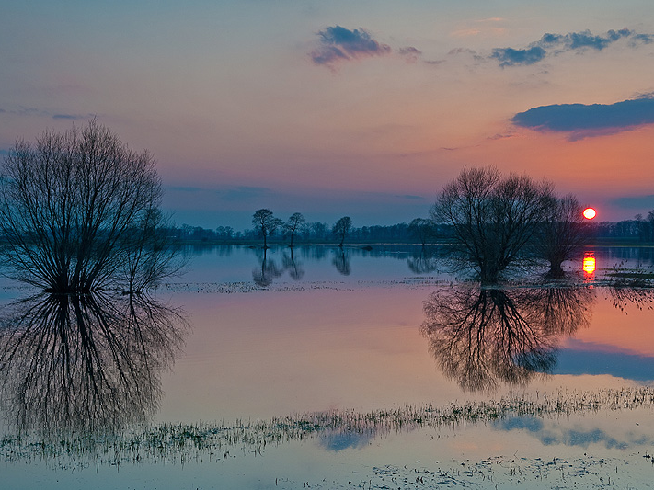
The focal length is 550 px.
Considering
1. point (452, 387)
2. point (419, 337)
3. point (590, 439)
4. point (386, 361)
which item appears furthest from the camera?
point (419, 337)

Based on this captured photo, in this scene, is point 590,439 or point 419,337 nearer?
point 590,439

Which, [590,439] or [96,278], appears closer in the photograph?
[590,439]

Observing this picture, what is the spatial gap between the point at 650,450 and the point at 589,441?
3.14 feet

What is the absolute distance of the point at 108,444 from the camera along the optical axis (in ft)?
32.5

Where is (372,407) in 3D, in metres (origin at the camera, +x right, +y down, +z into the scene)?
(1.03, 3.64, 12.36)

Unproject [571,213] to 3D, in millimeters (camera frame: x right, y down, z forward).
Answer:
(24986, -3191, 57027)

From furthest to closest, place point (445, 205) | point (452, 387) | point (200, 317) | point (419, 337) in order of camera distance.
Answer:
1. point (445, 205)
2. point (200, 317)
3. point (419, 337)
4. point (452, 387)

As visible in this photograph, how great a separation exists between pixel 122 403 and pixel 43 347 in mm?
7779

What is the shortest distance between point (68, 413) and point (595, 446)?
1053 cm

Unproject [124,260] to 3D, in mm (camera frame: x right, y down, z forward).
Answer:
(-14107, 1093, 38030)

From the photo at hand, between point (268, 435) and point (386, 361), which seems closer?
point (268, 435)

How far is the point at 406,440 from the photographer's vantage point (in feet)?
33.5

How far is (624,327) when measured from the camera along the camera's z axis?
24.3m

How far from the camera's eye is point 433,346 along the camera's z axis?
1988cm

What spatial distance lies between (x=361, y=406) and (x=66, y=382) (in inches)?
309

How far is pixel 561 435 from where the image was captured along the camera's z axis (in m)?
10.5

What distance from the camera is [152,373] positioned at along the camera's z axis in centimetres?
1564

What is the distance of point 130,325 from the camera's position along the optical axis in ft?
77.7

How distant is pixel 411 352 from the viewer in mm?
18680

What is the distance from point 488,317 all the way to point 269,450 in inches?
753

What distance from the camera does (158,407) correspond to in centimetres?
1235

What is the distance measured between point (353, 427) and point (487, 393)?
448 centimetres
